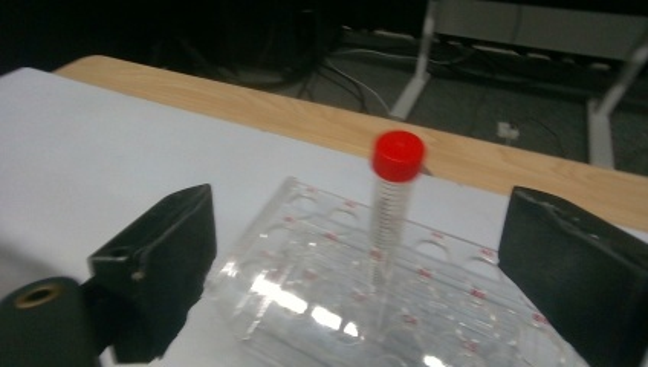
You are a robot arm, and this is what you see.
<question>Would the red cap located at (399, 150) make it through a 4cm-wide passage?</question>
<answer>Yes.</answer>
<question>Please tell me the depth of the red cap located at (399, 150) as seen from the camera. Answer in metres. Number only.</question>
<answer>0.128</answer>
